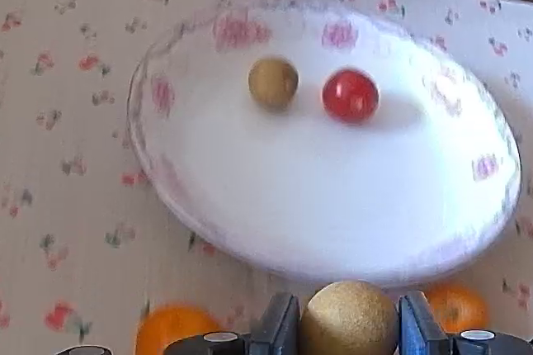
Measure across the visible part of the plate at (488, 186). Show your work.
True span ≈ 18.2 cm
Opposite edges: (129, 117), (520, 169)
Apparent span = √((520 - 129)² + (169 - 117)²) = 394 px
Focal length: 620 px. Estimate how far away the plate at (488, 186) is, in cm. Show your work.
Depth = focal length × true span / apparent span = 620 × 18.2 / 394 = 28.6 cm
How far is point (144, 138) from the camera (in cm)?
24.8
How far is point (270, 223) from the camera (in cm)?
26.7
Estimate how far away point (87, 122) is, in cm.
28.6
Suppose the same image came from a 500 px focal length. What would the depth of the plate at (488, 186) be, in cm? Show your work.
Depth = focal length × true span / apparent span = 500 × 18.2 / 394 = 23.1 cm
